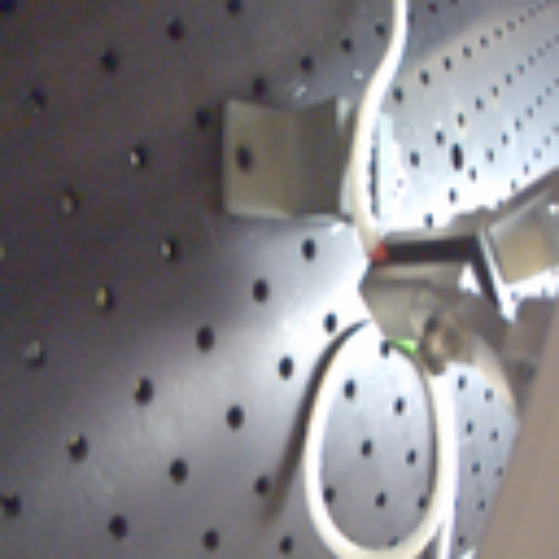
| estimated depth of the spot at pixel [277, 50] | 161 mm |
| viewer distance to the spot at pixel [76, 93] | 120 mm |
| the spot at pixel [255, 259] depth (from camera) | 158 mm |
